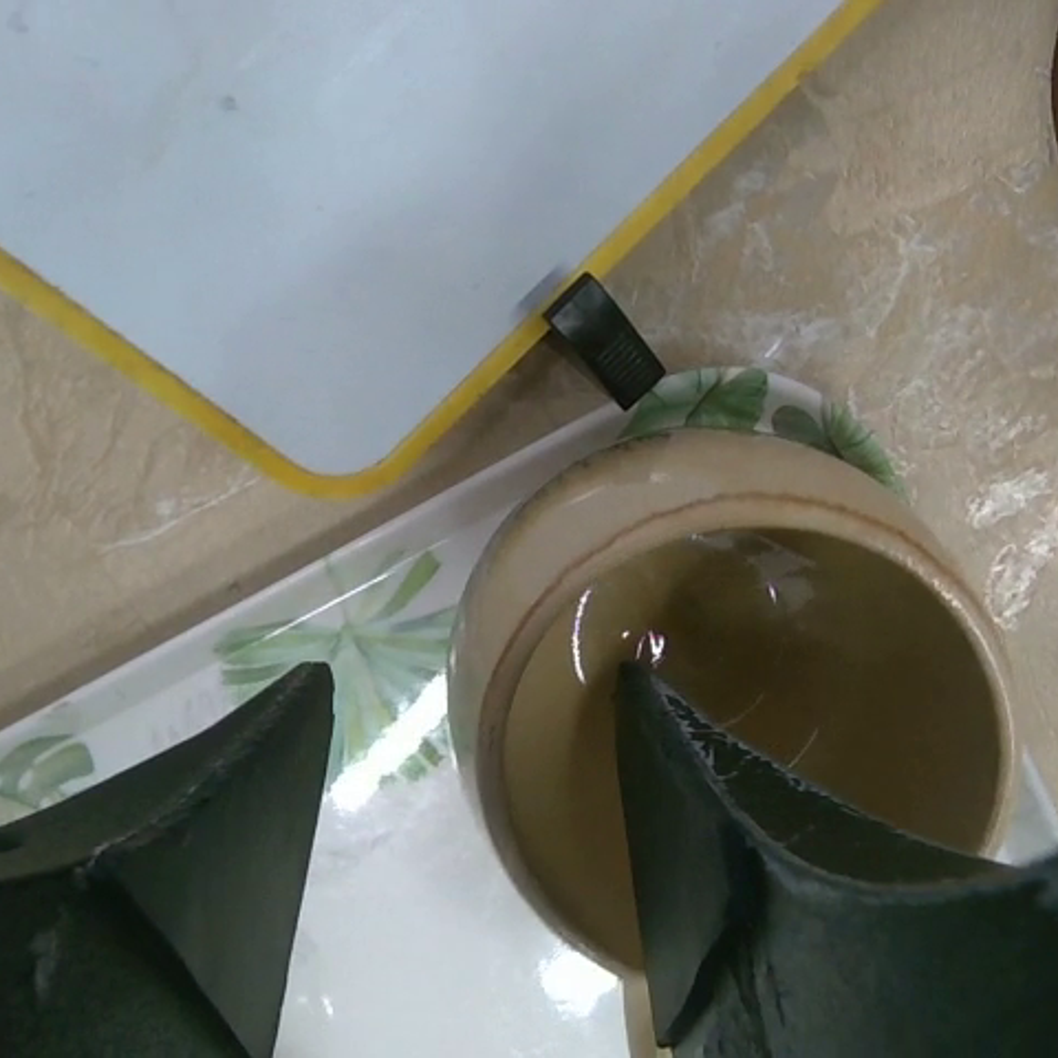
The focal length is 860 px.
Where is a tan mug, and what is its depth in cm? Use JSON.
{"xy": [741, 563], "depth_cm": 19.5}
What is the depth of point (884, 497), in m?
0.140
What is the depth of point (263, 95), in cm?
14.5
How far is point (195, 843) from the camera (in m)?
0.082
